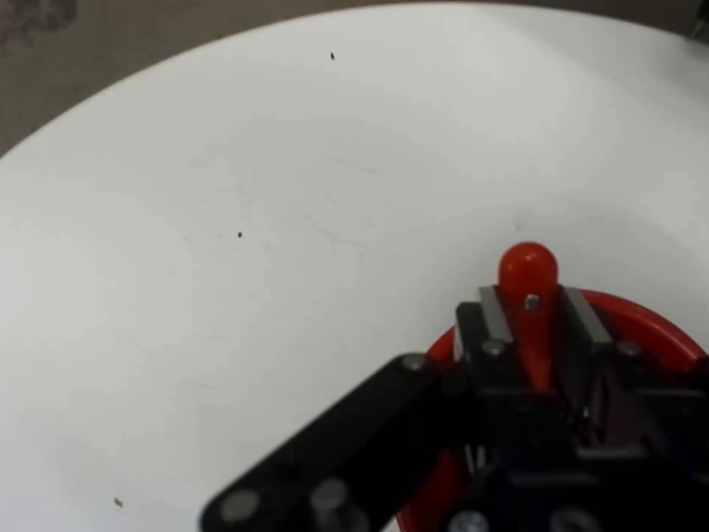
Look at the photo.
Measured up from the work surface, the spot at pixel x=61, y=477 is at 0 mm.
